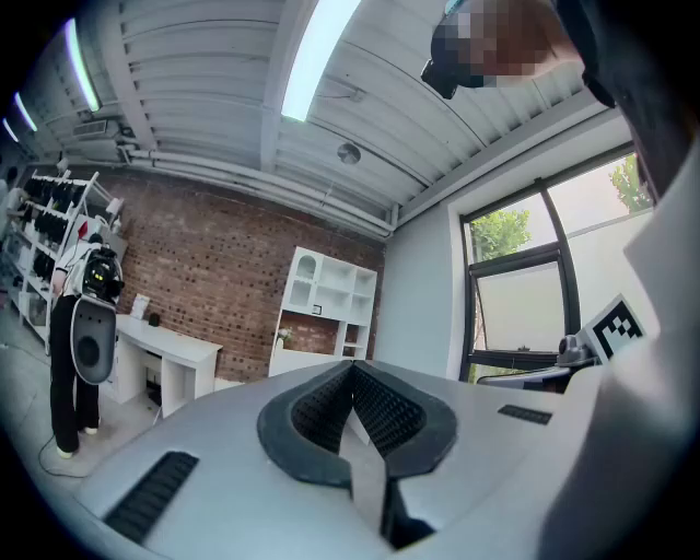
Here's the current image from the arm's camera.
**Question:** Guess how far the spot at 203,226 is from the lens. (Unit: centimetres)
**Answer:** 146.5 cm

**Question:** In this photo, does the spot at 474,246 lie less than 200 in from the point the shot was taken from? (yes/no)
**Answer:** yes

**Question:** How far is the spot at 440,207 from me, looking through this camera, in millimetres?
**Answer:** 1691 mm

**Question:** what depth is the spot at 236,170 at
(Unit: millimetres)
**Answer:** 1331 mm

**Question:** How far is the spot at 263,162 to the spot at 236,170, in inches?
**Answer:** 11.9 in

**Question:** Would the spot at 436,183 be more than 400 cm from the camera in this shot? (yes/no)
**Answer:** no

